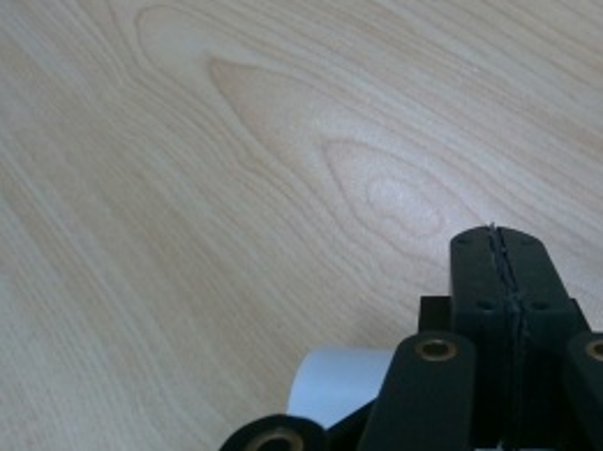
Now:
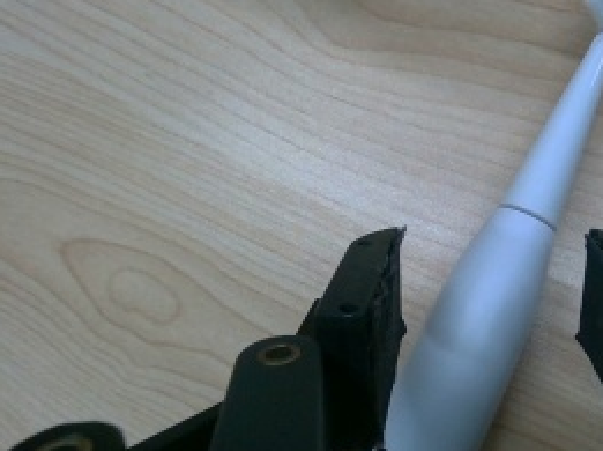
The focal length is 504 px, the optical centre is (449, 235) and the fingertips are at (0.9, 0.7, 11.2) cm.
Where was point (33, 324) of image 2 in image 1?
[284, 213]
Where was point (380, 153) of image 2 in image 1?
out of view
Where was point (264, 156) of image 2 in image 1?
[552, 89]
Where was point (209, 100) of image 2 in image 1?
[496, 29]
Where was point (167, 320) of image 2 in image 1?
[425, 234]
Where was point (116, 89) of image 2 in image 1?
[400, 7]
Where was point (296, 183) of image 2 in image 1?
[586, 122]
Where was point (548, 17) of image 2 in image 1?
out of view
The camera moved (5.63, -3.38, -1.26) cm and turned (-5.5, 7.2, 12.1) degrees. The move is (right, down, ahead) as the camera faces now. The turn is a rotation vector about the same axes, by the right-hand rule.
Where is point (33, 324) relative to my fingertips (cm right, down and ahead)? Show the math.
Same point in image 1: (284, 213)
Lens distortion: small
Corrected for the turn = (284, 213) rotated by (5.5, -7.2, -12.1) degrees = (203, 206)
Parallax in x = 203 - 33 = 170 px
Pixels from centre = 203 - 449 = -246 px
Depth = (focal length · move right - pixels from centre · move ahead) / parallax = (504 · 5.63 - (-246) · (-1.26)) / 170 = (2837.52 - 309.96) / 170 = 2527.56 / 170 = 14.9 cm
Right of the camera = (x - centre x) · depth / focal length = (33 - 449) · 14.9 / 504 = -12.3 cm
Down from the camera = (y - centre y) · depth / focal length = (324 - 235) · 14.9 / 504 = 2.6 cm
Offset = (right, down, depth) - fingertips = (-12.3, 2.6, 14.9) - (0.9, 0.7, 11.2) = (-13.2, 1.9, 3.7) cm
Between the fingers? no
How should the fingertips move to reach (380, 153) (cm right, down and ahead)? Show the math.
Same point in image 1: out of view, so can't triangulate
Depth by eye ≈ 14.8 cm
Right of the camera = (x - centre x) · depth / focal length = (380 - 449) · 14.8 / 504 = -2.0 cm
Down from the camera = (y - centre y) · depth / focal length = (153 - 235) · 14.8 / 504 = -2.4 cm
Offset = (right, down, depth) - fingertips = (-2.0, -2.4, 14.8) - (0.9, 0.7, 11.2) = (-2.9, -3.1, 3.6) cm
Between the fingers? no
